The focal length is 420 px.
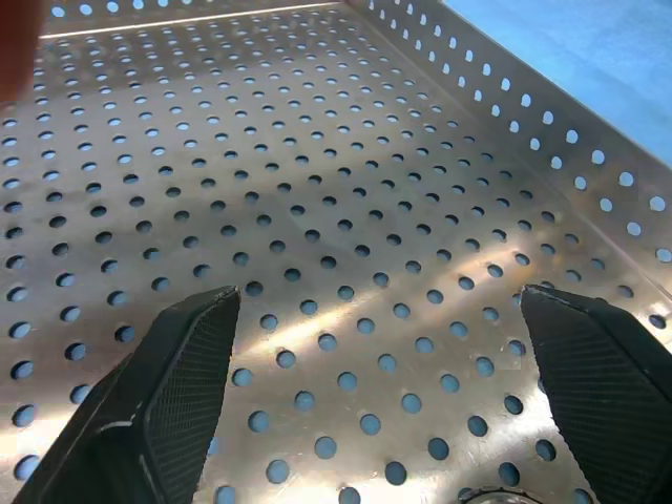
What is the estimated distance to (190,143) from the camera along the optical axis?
0.765 ft

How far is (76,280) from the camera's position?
0.176 meters

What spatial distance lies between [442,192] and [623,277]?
0.094m

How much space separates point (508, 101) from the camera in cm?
23.0

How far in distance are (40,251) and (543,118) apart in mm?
251

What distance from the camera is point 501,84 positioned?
0.755 ft

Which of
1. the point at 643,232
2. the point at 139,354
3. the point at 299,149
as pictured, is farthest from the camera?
the point at 299,149

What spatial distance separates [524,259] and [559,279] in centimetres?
1.8

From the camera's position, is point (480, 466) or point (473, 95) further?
point (473, 95)

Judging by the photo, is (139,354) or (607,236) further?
(607,236)

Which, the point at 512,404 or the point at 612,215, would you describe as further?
the point at 612,215

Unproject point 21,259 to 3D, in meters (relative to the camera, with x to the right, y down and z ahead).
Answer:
(-0.136, 0.003, 0.181)

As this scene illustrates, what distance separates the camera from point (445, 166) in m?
0.236

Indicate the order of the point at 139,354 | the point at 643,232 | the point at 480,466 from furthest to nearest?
the point at 643,232 → the point at 480,466 → the point at 139,354

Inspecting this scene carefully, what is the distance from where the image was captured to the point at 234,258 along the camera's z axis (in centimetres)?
19.2

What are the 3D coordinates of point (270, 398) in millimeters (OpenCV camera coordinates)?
(-23, 55, 156)

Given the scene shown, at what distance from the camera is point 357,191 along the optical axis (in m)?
0.224

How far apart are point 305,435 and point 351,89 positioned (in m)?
0.211

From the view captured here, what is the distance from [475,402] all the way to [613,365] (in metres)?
0.099

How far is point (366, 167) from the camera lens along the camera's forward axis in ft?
0.768

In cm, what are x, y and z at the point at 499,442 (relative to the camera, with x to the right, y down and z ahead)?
(6.2, 7.0, 15.2)

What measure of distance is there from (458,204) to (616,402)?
161 mm

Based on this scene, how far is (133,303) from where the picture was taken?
0.565 ft
